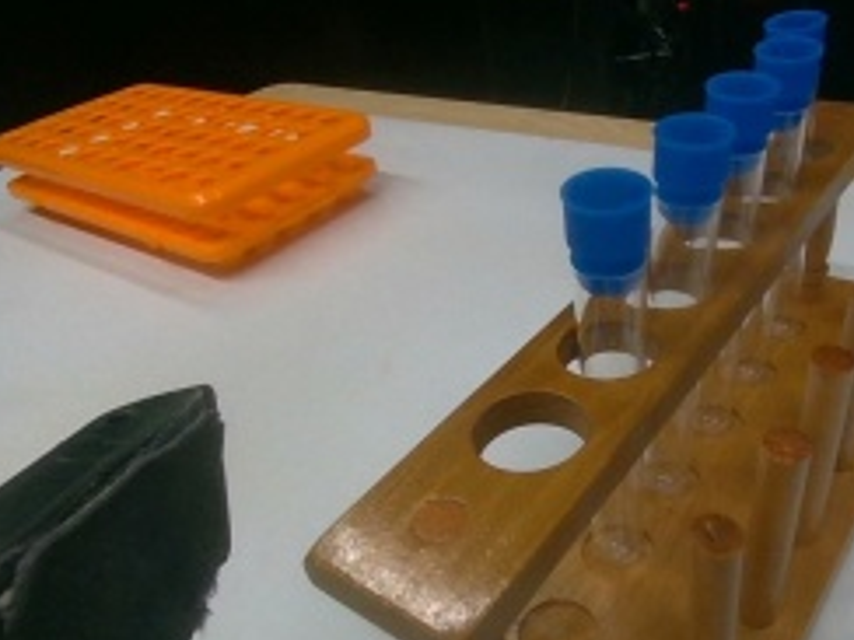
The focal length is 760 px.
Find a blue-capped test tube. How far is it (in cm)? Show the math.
Pixel: (743, 92)
Edges: (742, 71), (742, 243)
Size in the image = 243 - 71 = 172 px
Real size ≈ 4.0 cm
Depth = focal length · real size / size in the image = 760 · 4.0 / 172 = 17.7 cm
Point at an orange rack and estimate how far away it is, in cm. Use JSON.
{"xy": [201, 173], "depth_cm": 39.3}
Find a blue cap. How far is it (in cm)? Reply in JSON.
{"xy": [789, 54], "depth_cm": 19.4}
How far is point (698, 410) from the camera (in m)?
0.25
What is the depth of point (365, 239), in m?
0.42
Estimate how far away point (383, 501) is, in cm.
13.6
